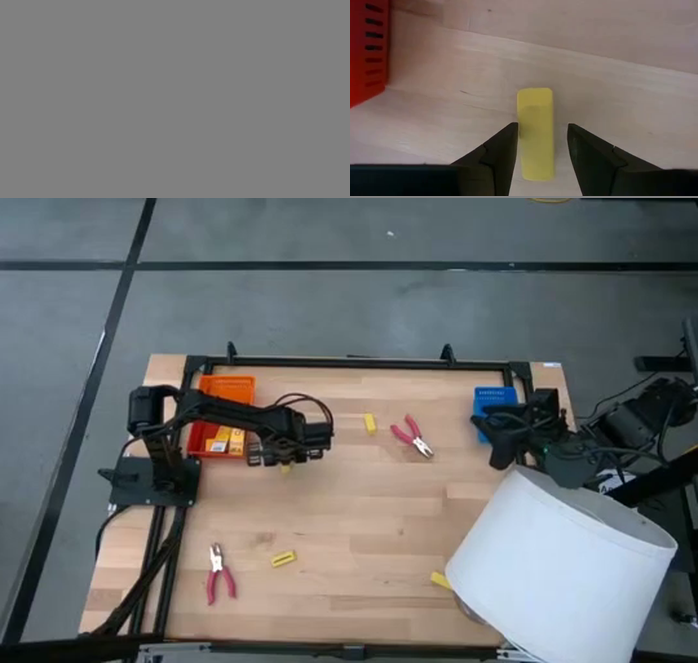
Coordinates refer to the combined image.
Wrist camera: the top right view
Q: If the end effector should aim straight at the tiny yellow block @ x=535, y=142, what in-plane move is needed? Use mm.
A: 4 mm left, 6 mm down
